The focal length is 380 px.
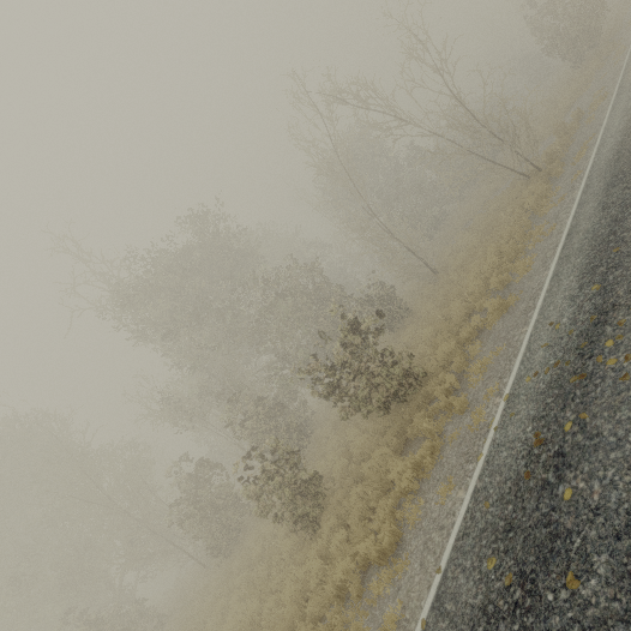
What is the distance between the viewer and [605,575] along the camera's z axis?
352cm

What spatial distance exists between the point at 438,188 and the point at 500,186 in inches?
377

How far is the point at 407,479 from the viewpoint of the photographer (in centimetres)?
861

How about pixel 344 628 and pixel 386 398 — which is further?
pixel 386 398

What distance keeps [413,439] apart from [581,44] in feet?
98.0

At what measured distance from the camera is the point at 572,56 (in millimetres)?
23875

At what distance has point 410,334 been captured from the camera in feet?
54.8

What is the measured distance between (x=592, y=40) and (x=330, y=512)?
30.8 metres

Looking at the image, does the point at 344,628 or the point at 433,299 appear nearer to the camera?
the point at 344,628

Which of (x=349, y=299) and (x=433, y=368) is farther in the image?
(x=349, y=299)

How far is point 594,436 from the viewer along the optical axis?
4610 mm

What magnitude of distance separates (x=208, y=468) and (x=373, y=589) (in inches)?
586

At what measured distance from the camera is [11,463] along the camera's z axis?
2421 centimetres

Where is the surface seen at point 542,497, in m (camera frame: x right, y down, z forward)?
(2.87, 2.28, 4.76)

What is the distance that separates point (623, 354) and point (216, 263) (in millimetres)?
19898

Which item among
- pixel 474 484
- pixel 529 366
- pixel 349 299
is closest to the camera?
pixel 474 484

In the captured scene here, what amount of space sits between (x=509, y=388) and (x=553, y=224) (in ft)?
21.1

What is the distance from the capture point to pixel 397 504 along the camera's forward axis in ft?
27.9

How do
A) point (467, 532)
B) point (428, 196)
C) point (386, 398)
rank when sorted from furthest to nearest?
point (428, 196)
point (386, 398)
point (467, 532)

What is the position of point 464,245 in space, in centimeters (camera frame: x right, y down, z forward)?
(833, -392, 2068)

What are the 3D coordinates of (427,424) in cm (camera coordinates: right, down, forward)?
(267, 255, 905)

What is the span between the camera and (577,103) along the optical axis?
1983cm

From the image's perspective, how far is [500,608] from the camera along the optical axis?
433 centimetres
